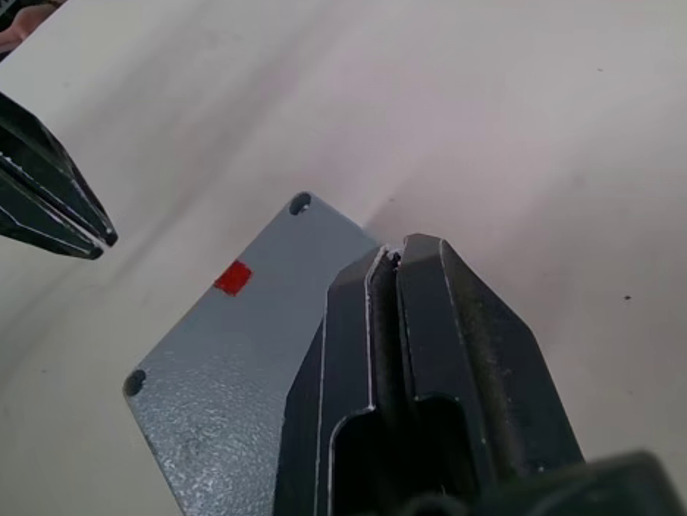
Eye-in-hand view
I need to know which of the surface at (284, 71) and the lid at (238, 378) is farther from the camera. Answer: surface at (284, 71)
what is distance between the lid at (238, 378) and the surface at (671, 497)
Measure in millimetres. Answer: 100
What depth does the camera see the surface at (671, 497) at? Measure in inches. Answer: 1.8
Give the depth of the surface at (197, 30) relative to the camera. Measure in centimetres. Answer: 35.7
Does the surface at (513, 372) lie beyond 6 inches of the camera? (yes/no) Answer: no
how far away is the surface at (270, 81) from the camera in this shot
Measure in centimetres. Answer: 29.6
